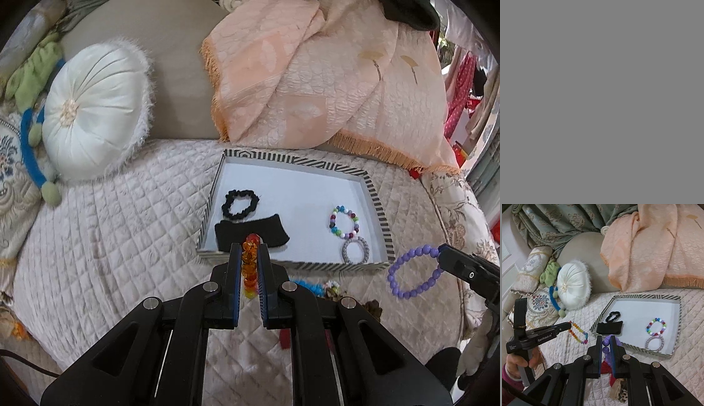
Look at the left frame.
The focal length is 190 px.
Would the point at x=323, y=139 be more than 88 cm from the camera in this shot?
A. Yes B. No
-> B
Would the point at x=237, y=49 be more than 60 cm from the camera in this shot?
A. No B. Yes
-> A
Would the peach blanket at pixel x=312, y=78 be more than 58 cm from the camera in this shot?
A. No B. Yes
-> A
Would the black scrunchie at pixel x=240, y=203 be more than 20 cm from the camera in this shot?
A. No B. Yes
-> B
Would the point at x=280, y=226 be more than 70 cm from the camera in this shot?
A. Yes B. No
-> B
Would the point at x=368, y=223 be more than 80 cm from the camera in this shot?
A. No B. Yes
-> A
